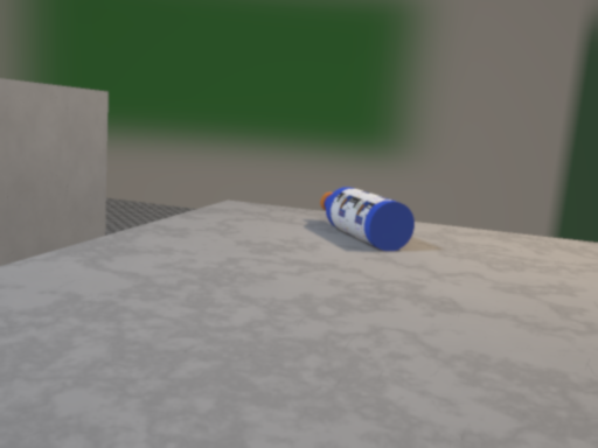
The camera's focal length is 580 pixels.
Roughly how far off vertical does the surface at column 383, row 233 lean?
approximately 0°

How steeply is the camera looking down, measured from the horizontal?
approximately 10°

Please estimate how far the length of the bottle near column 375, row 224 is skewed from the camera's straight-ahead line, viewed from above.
approximately 21°

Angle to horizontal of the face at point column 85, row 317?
approximately 0°

